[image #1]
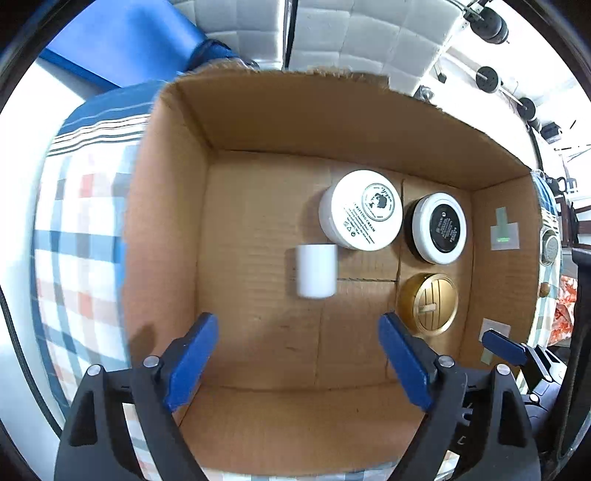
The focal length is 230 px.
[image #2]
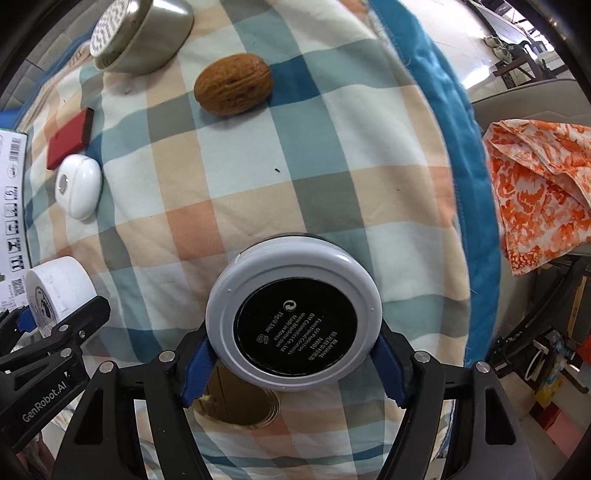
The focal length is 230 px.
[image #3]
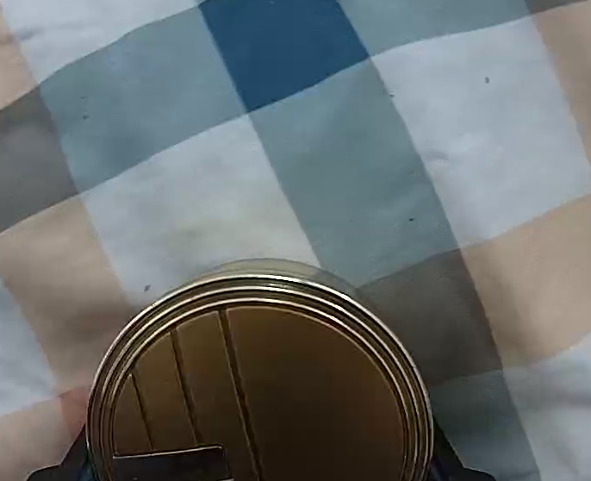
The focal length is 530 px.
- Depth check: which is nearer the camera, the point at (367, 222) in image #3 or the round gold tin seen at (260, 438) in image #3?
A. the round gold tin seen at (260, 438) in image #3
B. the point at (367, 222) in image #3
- A
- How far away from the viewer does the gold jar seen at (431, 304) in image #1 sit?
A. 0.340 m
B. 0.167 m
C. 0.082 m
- B
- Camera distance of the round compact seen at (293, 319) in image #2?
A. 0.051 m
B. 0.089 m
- B
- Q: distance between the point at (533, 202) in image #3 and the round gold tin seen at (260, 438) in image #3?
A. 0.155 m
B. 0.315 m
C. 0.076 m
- C
